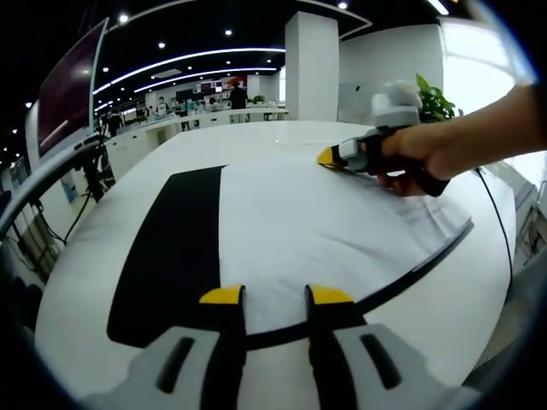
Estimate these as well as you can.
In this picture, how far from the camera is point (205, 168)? ~33.3 centimetres.
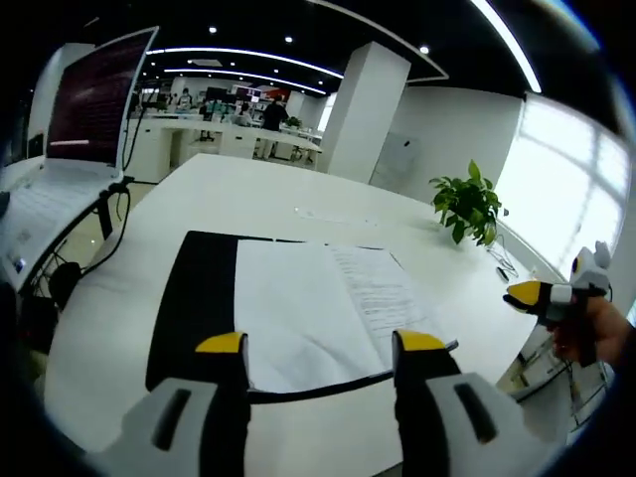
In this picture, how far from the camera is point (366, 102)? ~237.3 centimetres.
